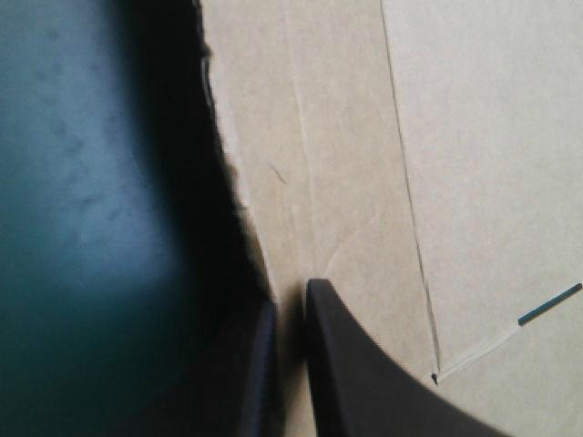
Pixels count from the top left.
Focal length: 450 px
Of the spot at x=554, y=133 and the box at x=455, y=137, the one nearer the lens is the box at x=455, y=137.
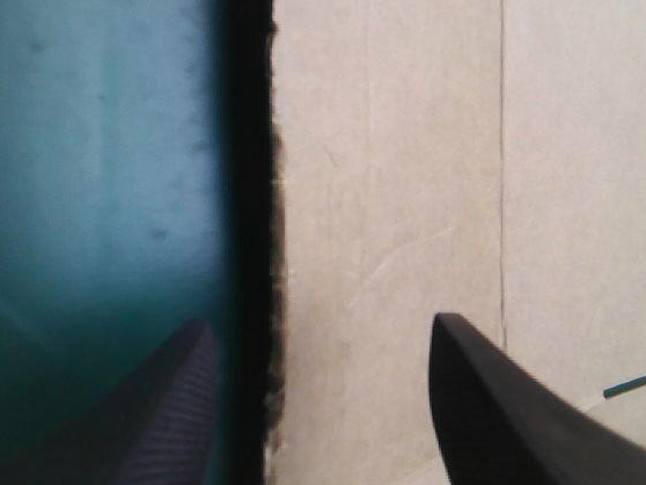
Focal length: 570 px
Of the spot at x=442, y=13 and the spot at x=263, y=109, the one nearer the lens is the spot at x=263, y=109.
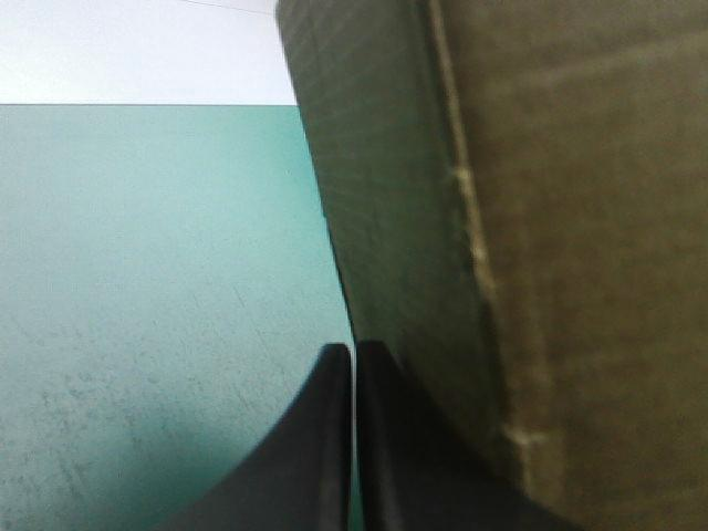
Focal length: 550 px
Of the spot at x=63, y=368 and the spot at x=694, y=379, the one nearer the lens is the spot at x=694, y=379.
